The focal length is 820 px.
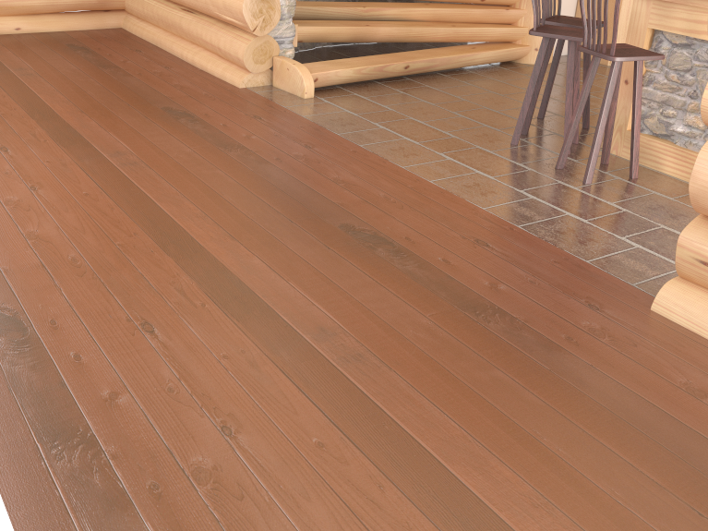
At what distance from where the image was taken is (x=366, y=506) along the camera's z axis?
265cm

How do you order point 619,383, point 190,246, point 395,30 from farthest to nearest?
1. point 395,30
2. point 190,246
3. point 619,383

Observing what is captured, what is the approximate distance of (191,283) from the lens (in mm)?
3926

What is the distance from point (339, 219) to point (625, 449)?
2235mm

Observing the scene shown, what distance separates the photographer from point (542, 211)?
503cm

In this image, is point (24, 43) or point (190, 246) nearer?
point (190, 246)

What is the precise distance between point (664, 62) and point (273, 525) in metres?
4.51

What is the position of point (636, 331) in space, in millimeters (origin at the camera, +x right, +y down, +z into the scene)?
(1285, 297, 3770)

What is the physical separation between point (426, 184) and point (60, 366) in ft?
9.23

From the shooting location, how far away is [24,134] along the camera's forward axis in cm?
578

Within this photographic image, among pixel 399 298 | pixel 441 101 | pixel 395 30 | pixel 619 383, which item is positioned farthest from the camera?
pixel 395 30

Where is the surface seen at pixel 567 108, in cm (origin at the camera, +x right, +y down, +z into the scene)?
(155, -114, 596)

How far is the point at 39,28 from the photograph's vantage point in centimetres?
897

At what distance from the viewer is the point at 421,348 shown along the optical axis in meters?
3.52

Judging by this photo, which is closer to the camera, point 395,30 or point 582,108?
point 582,108

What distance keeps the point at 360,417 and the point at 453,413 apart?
1.17 feet

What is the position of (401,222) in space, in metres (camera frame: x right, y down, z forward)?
(0.27, -0.25, 4.74)

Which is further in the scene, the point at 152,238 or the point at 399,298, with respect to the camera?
the point at 152,238

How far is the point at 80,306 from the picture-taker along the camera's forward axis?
367 cm

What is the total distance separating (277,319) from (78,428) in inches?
41.2

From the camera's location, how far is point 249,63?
719 centimetres

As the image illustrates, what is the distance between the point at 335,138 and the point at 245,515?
394 cm

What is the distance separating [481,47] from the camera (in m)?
8.55
